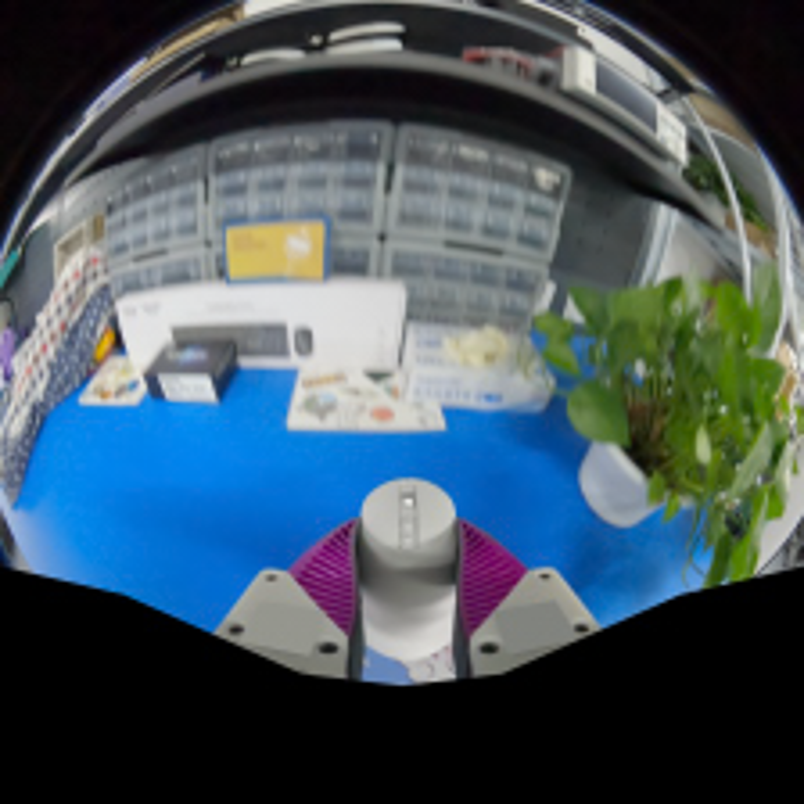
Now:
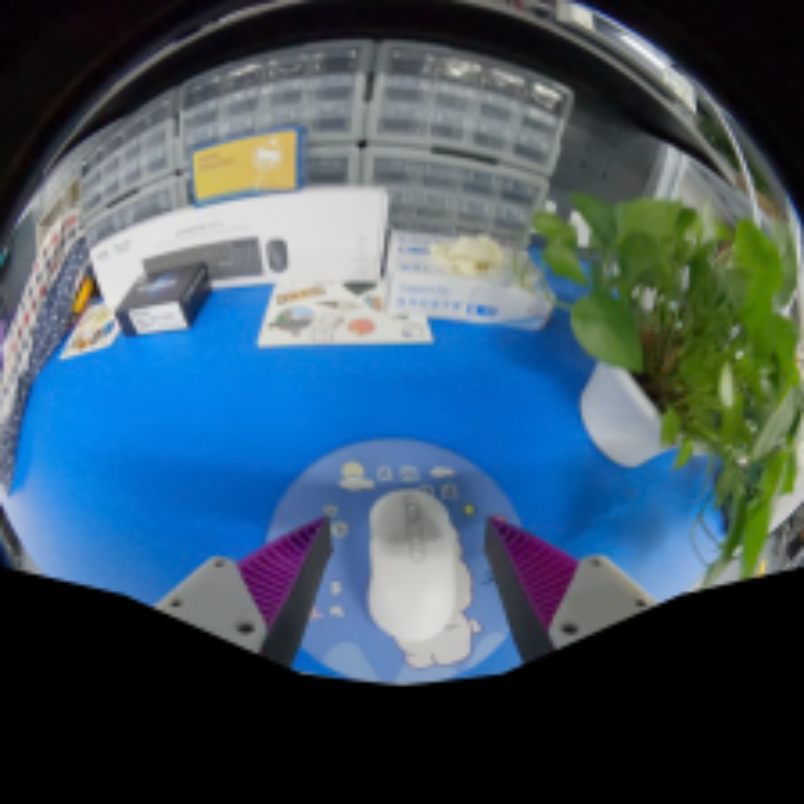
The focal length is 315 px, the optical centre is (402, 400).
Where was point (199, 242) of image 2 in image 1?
[229, 319]
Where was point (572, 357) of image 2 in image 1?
[571, 434]
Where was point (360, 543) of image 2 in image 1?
hidden
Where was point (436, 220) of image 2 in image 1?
[446, 312]
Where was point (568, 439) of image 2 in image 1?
[569, 509]
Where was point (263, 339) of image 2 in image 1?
[292, 420]
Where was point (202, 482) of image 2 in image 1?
[237, 547]
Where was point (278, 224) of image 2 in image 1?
[305, 312]
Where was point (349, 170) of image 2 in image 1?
[371, 263]
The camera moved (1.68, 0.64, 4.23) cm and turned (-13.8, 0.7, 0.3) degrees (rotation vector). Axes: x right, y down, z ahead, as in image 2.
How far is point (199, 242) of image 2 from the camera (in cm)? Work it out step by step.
Match in image 1: (229, 319)
Lens distortion: too large to triangulate
Estimated depth ~ 32.6 cm
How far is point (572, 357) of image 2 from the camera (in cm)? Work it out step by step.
Match in image 1: (571, 434)
Lens distortion: too large to triangulate
Estimated depth ~ 39.0 cm
